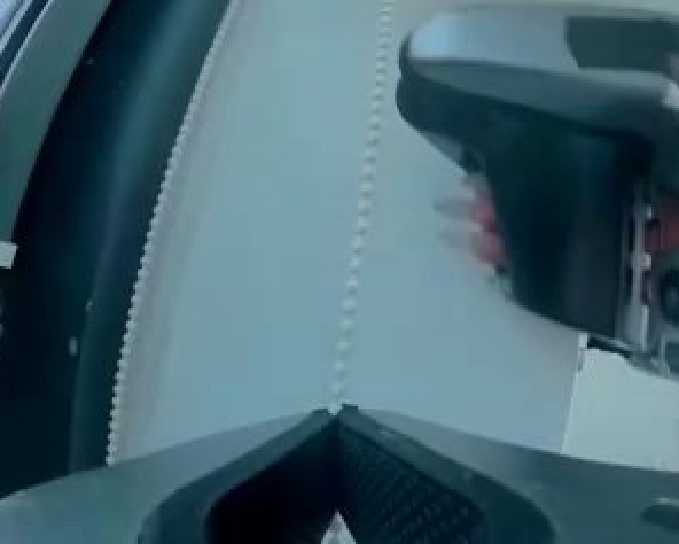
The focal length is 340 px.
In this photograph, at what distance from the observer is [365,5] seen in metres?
0.18

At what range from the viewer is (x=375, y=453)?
0.09 metres

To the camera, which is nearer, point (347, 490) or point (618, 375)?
point (347, 490)

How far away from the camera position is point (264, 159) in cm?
17.0

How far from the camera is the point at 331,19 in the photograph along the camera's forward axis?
0.596ft

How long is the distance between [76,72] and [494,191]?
0.674ft

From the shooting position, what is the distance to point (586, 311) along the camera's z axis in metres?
0.11

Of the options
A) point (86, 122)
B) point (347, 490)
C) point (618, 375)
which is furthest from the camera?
point (618, 375)

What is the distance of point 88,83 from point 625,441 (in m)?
2.40

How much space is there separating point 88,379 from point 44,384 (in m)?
0.02

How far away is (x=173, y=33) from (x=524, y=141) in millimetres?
173

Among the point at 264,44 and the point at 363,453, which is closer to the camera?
the point at 363,453

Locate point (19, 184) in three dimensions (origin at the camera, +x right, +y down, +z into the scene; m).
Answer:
(-0.134, -0.035, 0.110)

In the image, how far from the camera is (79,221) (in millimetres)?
130

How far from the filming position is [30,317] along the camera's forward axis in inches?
4.90

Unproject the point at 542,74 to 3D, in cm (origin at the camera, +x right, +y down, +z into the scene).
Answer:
(5.4, -5.1, 7.6)

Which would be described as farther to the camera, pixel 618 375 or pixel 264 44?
pixel 618 375

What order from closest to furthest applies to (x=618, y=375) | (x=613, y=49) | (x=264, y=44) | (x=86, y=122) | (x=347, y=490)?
(x=613, y=49), (x=347, y=490), (x=86, y=122), (x=264, y=44), (x=618, y=375)

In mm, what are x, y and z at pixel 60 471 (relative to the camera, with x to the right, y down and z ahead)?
(-125, 94, 120)

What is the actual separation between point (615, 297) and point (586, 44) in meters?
0.09

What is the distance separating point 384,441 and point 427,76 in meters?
0.10

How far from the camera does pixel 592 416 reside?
1.59 m

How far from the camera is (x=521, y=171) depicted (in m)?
0.10
